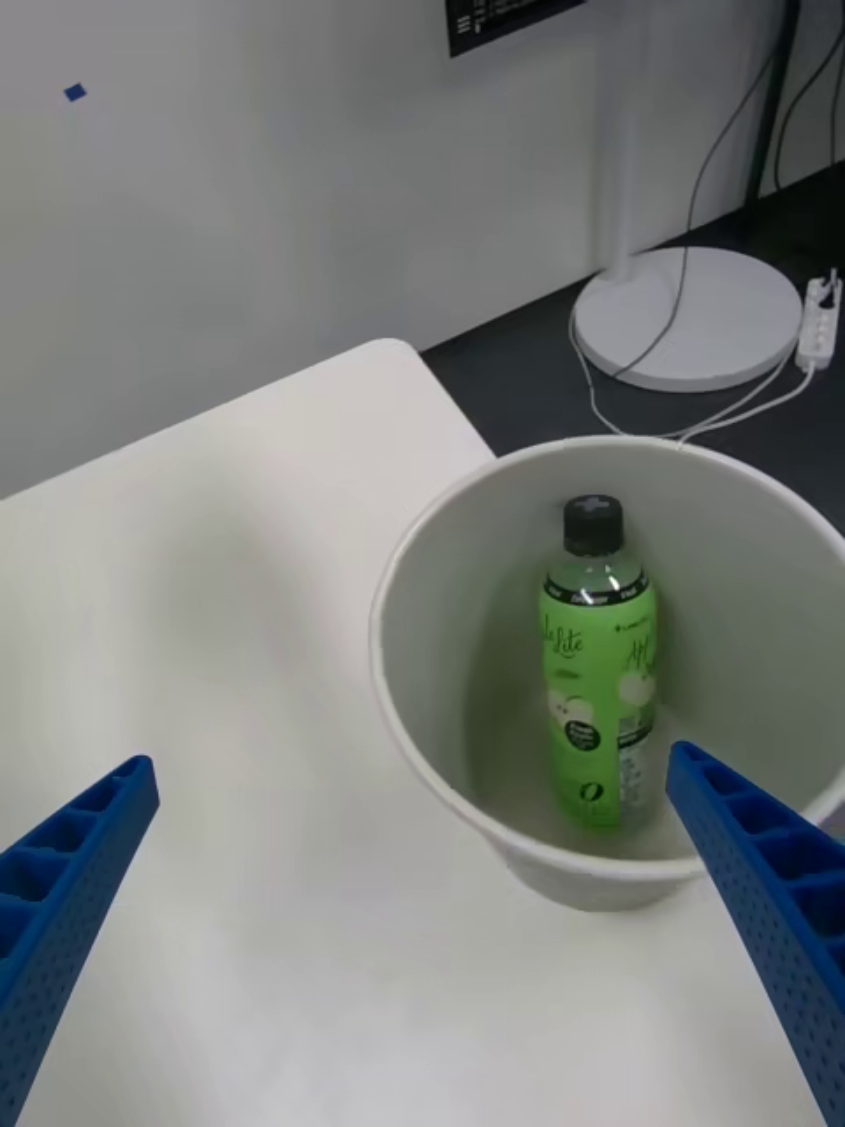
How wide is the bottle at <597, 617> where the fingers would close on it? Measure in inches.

Around 2.3 in across.

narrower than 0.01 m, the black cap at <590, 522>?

no

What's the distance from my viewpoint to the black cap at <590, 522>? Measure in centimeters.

Roughly 35.1 cm from the viewpoint.

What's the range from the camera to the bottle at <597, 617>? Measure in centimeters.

Approximately 35.4 cm.

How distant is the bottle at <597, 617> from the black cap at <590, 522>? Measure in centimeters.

It comes to 4.9 cm.

